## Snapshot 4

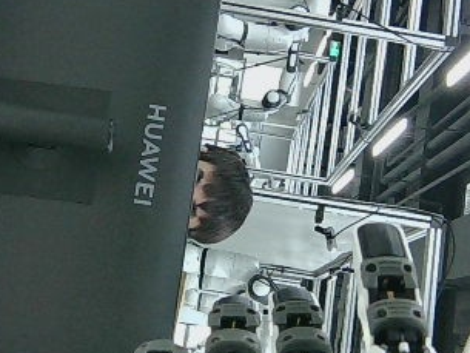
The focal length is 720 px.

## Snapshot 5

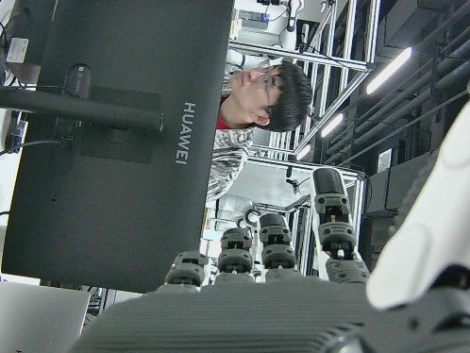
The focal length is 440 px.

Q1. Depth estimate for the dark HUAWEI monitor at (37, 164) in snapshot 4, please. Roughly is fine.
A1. Close to 73 cm.

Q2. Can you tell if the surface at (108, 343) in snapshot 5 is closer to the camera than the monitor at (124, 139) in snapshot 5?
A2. Yes.

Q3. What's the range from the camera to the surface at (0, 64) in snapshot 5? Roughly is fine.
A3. Looks like 74 cm.

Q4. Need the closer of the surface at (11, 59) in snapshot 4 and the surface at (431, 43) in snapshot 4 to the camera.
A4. the surface at (11, 59) in snapshot 4

